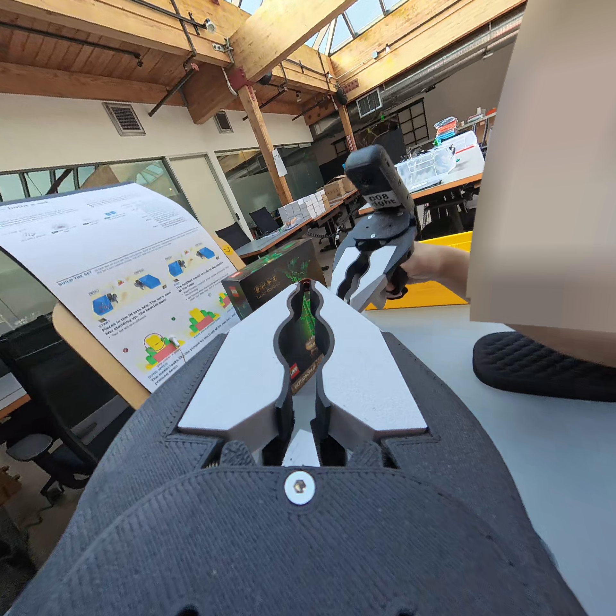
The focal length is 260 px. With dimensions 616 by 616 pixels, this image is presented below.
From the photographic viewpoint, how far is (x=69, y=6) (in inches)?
91.48

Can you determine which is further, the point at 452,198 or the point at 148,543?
the point at 452,198

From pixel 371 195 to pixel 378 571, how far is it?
1.081ft

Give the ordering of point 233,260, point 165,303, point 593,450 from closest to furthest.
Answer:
point 593,450
point 165,303
point 233,260

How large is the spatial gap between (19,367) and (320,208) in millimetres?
3387

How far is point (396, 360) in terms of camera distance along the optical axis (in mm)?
84

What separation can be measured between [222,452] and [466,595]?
0.161 feet

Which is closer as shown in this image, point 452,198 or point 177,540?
point 177,540

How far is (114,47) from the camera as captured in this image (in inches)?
125.66

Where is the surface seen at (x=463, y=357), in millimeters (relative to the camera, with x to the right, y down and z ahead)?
(275, 88, 457)

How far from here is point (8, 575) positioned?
1.248 metres

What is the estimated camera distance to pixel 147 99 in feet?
13.469

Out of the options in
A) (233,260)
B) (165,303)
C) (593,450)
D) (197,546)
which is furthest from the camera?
(233,260)

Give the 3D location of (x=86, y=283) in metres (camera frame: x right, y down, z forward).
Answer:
(-0.331, -0.037, 0.387)

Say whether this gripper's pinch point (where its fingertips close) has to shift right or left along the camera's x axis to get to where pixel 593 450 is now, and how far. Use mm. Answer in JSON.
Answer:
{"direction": "right", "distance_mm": 312}

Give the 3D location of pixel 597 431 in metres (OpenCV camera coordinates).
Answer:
(0.332, 0.141, 0.296)

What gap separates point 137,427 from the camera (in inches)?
2.57

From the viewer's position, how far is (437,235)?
1979mm

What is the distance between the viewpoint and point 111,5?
8.570 feet

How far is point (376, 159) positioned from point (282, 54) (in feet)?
16.413

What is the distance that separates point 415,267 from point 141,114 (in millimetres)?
5490

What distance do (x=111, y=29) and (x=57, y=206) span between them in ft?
12.244

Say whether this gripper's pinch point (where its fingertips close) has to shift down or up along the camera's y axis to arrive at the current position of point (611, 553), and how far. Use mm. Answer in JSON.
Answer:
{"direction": "down", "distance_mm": 222}

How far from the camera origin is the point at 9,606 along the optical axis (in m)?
1.121

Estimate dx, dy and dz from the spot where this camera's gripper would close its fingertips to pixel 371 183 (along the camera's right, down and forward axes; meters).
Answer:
(0.071, -0.125, 0.137)

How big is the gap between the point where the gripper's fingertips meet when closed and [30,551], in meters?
2.252

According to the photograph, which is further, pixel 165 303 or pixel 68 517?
pixel 68 517
